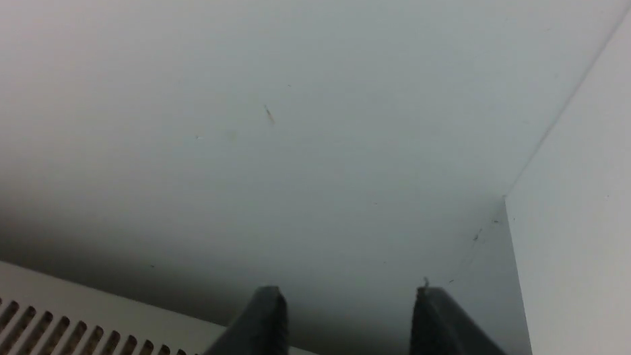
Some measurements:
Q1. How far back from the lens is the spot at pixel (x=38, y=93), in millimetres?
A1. That's 624 millimetres.

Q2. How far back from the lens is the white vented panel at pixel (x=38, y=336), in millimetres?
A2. That's 628 millimetres.

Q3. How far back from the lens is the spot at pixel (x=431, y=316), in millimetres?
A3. That's 101 millimetres.

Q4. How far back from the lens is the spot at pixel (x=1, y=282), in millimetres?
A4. That's 657 millimetres.

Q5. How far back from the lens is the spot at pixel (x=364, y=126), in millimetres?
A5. That's 603 millimetres.

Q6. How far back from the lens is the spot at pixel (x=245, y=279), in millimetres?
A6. That's 732 millimetres.

